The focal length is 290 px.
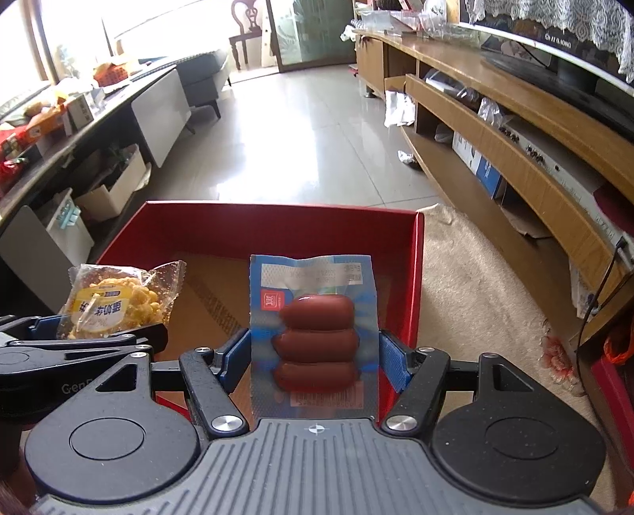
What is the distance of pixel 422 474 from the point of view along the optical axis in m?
0.042

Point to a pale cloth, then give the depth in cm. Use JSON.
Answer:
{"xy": [476, 277], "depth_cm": 23.9}

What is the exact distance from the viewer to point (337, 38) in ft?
6.244

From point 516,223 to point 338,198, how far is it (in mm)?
464

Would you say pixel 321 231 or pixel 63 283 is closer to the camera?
pixel 321 231

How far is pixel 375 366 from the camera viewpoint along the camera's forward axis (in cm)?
13.0

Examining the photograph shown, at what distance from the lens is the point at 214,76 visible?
3.961 feet

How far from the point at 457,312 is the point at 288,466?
8.48 inches

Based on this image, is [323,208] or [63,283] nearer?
[323,208]

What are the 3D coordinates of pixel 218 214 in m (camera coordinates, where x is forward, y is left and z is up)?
(0.260, 0.091, 0.052)

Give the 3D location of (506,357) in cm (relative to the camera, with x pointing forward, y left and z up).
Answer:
(19.1, -15.0, -6.8)

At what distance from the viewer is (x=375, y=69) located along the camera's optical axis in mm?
1005

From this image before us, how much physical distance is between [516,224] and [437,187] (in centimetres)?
19.7

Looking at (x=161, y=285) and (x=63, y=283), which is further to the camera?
(x=63, y=283)

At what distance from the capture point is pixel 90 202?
1.976 ft

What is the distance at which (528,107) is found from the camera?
25.6cm

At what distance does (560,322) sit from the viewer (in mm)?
346

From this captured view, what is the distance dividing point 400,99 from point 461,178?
15.76 inches

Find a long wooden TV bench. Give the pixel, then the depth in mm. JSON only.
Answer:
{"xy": [505, 154], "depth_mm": 353}
